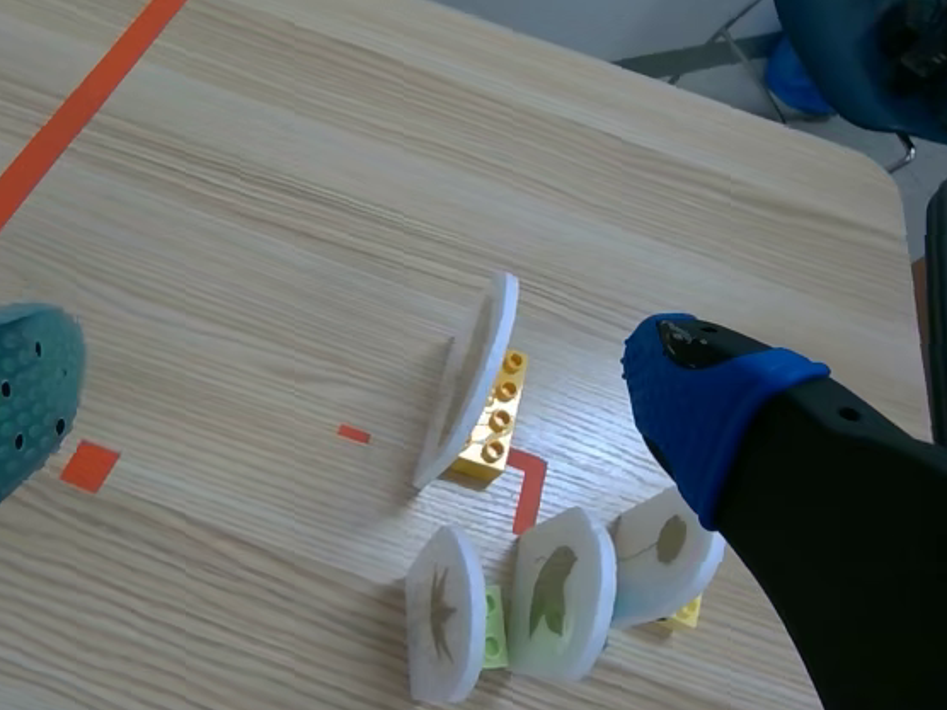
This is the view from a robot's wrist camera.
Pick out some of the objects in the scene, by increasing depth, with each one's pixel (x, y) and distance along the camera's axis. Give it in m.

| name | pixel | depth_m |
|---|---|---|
| white rounded panel | [445, 586] | 0.243 |
| white rounded panel | [566, 571] | 0.260 |
| white rounded panel | [665, 557] | 0.276 |
| white rounded panel | [476, 355] | 0.281 |
| green toy brick | [496, 656] | 0.285 |
| yellow toy brick | [685, 618] | 0.303 |
| yellow toy brick | [484, 455] | 0.317 |

